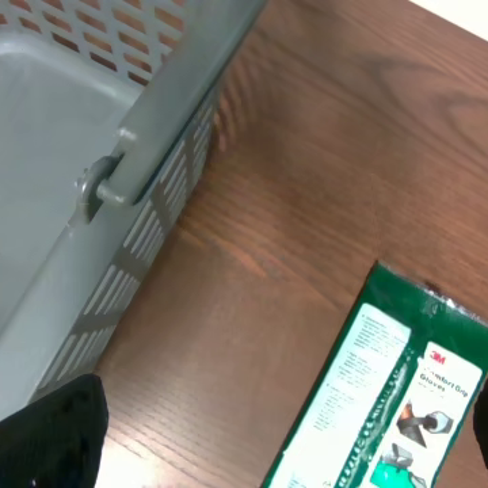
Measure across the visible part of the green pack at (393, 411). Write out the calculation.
True span ≈ 13.5 cm
Endpoints: (320, 374), (452, 441)
Span in the image = sqrt((452 - 320)^2 + (441 - 374)^2) = 148 px
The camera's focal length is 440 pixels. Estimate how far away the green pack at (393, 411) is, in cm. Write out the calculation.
Depth = focal length * true span / span in the image = 440 * 13.5 / 148 = 40.1 cm
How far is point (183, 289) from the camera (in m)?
0.40
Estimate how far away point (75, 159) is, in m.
0.38
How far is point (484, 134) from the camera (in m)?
0.47
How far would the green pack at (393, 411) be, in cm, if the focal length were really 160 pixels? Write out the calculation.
Depth = focal length * true span / span in the image = 160 * 13.5 / 148 = 14.6 cm
